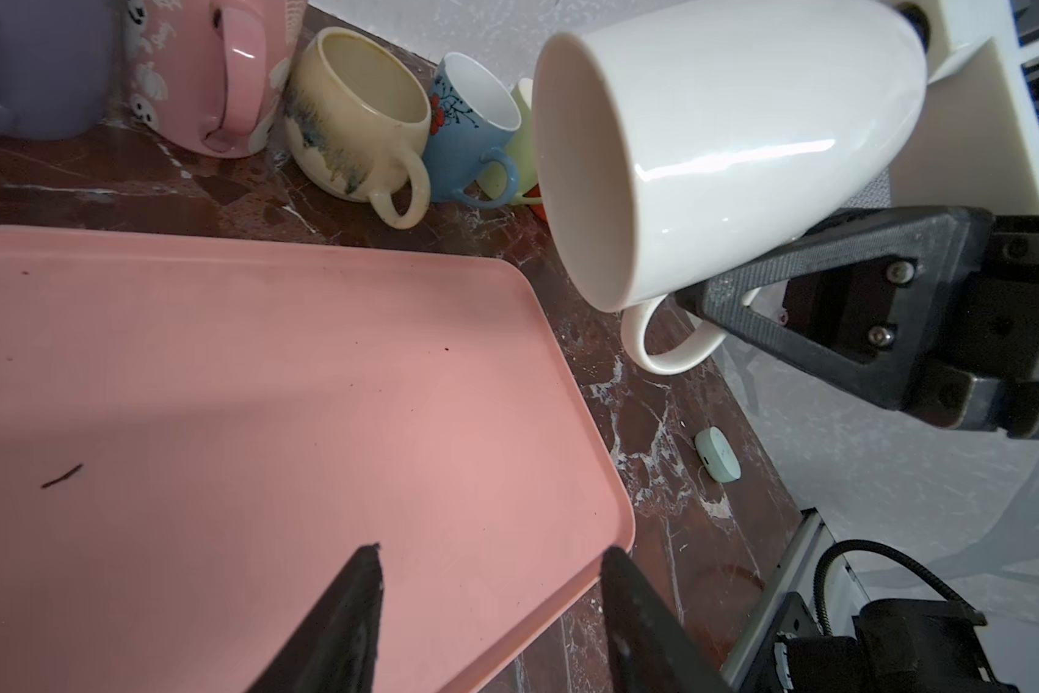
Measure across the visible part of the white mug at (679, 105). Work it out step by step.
Actual size ~ 8.3 cm
Edges: (598, 29), (809, 227)
Apparent size = sqrt((809 - 598)**2 + (227 - 29)**2) = 289 px
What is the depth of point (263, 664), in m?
0.180
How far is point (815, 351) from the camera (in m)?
0.151
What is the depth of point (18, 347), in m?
0.180
